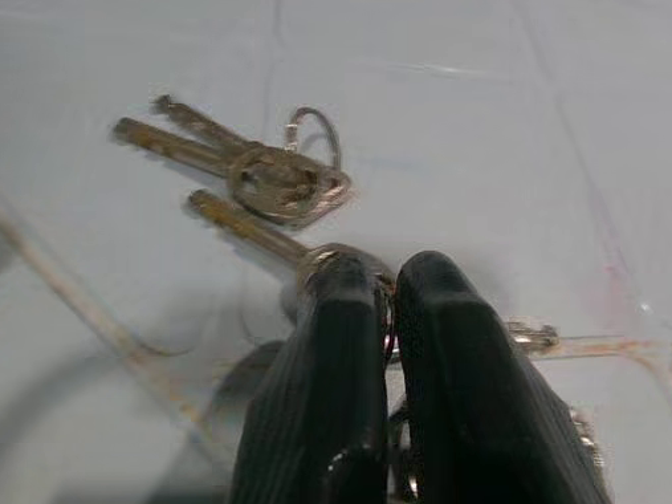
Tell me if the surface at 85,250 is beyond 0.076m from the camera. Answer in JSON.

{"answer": true}

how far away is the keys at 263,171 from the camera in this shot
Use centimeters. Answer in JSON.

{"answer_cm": 13.5}

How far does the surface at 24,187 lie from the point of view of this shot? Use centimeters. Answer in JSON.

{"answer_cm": 12.1}

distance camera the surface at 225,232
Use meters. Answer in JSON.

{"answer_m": 0.126}

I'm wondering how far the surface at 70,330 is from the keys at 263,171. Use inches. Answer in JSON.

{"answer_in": 2.3}

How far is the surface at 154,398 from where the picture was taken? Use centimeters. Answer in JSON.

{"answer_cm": 10.0}

